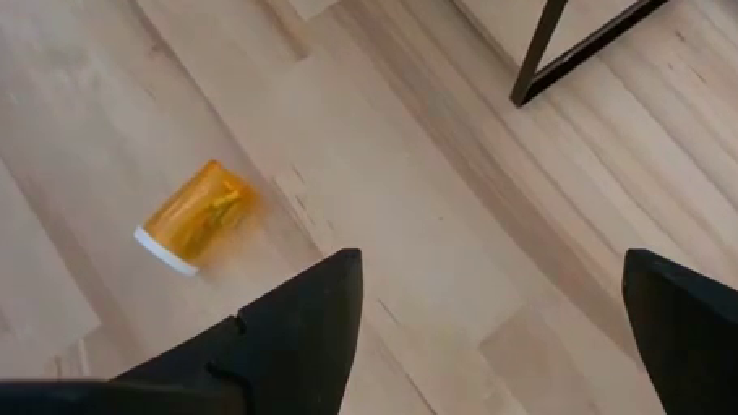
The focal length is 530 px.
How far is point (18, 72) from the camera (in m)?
0.389
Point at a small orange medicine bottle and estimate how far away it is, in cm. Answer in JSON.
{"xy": [206, 208], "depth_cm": 33.6}
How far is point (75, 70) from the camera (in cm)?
39.1
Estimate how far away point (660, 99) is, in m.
0.405
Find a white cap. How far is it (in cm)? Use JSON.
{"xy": [141, 237], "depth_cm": 31.7}
